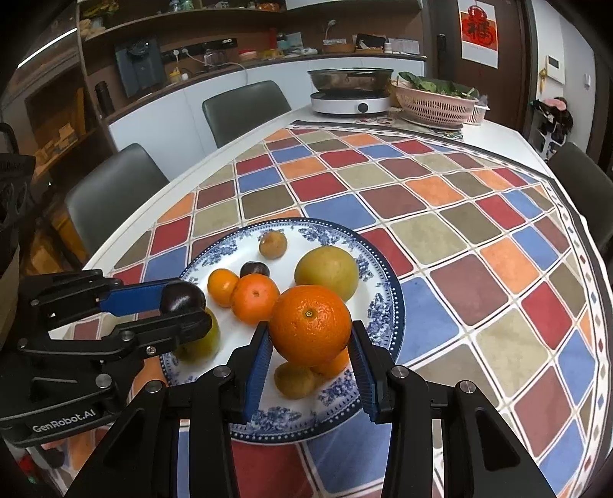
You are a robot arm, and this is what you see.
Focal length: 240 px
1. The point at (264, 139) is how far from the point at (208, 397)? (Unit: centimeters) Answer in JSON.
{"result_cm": 57.3}
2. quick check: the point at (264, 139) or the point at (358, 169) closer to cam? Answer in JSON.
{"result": "point at (358, 169)"}
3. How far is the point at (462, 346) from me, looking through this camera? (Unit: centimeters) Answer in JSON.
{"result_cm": 15.2}
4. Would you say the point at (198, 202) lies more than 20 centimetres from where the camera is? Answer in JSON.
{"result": true}
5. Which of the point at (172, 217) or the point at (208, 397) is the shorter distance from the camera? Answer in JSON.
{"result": "point at (208, 397)"}
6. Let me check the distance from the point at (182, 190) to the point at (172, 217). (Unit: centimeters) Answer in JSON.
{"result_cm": 9.2}
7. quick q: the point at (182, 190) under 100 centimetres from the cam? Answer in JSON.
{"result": true}
